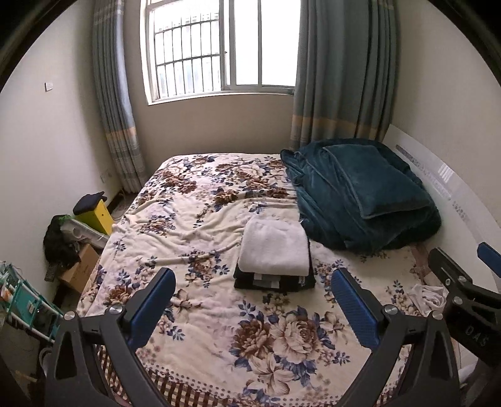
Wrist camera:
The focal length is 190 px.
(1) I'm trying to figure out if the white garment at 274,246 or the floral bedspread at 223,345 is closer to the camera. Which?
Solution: The floral bedspread
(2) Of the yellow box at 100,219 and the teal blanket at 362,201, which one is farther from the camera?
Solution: The yellow box
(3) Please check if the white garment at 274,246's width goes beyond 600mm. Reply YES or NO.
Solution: NO
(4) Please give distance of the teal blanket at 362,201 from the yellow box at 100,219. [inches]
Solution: About 72.7in
